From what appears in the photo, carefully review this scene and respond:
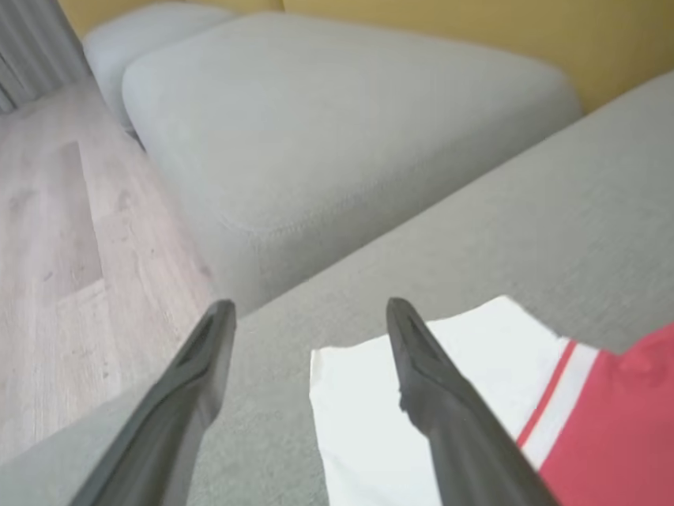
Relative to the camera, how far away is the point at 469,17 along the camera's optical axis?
0.73 m

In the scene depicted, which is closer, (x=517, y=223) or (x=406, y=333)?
(x=406, y=333)

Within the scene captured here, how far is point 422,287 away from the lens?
0.900ft

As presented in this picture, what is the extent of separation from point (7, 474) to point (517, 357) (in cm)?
34.2

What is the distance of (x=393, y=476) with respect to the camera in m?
0.18

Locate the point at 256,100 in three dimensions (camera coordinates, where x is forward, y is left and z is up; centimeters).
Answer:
(62.8, 13.0, 24.5)

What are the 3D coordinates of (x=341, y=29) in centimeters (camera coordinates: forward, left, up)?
(88.2, -0.9, 49.3)

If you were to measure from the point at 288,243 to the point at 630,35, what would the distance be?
0.55 meters

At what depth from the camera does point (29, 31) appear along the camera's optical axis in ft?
8.10

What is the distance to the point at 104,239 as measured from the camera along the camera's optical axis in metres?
1.09

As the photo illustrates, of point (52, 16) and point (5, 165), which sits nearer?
point (5, 165)

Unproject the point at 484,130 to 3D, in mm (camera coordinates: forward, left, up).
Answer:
(508, -185, 153)

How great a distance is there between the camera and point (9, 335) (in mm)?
864

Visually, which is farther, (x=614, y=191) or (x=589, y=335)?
(x=614, y=191)

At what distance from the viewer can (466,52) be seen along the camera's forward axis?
0.65m

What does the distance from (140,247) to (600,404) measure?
1086 millimetres

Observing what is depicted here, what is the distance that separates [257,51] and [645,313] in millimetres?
844

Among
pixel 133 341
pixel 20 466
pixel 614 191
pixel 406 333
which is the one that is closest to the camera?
pixel 406 333

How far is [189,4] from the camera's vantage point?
1760 millimetres

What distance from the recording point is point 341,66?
0.66m

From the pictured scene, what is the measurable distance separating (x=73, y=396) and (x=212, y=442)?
686 millimetres

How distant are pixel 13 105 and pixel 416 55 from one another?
3197mm

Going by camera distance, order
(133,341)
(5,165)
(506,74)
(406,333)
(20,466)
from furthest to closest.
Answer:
1. (5,165)
2. (133,341)
3. (506,74)
4. (20,466)
5. (406,333)
